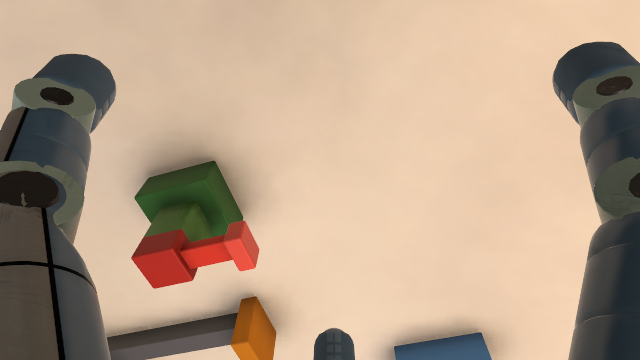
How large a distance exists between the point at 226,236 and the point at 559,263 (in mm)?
357

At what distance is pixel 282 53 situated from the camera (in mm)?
308

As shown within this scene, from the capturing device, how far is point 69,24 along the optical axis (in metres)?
0.30

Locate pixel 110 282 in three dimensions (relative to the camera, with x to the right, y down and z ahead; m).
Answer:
(-0.240, 0.117, 0.449)

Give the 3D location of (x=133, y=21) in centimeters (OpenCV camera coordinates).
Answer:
(-14.1, -12.0, 29.7)

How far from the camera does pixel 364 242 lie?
1.348 feet

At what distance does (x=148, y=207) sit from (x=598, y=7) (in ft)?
1.28

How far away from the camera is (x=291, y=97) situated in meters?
0.33

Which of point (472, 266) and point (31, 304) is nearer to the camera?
point (31, 304)

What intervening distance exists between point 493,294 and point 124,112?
16.84 inches

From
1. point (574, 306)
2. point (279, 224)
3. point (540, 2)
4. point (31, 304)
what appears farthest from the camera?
point (574, 306)

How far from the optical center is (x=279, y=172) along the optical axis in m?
0.37

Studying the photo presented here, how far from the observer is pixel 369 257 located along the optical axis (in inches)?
16.61

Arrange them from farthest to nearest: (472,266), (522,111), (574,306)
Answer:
(574,306) > (472,266) > (522,111)

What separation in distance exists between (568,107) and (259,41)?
0.25m

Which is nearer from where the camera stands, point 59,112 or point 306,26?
point 59,112

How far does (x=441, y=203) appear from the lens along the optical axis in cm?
38.2

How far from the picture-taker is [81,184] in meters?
0.08

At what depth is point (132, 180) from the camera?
0.37 meters

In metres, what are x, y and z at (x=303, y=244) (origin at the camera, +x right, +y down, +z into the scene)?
(-0.017, 0.068, 0.414)

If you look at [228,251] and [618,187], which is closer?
[618,187]

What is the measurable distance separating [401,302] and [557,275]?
0.17 metres

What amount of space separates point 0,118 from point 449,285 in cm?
47.0
